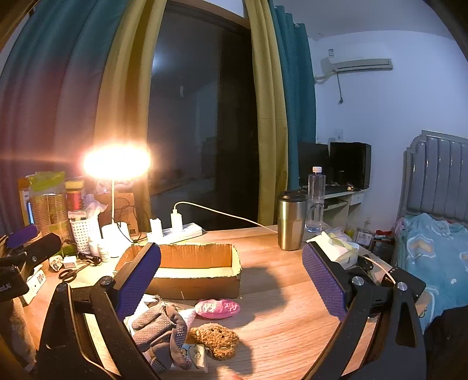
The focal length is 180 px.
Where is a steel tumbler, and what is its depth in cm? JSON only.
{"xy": [291, 202], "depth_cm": 45.4}
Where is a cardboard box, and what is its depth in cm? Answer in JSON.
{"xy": [197, 272], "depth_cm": 39.7}
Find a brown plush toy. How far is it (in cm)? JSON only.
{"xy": [220, 340], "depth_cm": 18.6}
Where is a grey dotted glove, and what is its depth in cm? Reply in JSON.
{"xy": [160, 329], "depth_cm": 17.2}
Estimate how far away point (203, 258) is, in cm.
40.8
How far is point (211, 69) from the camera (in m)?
1.047
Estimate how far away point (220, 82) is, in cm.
107.7
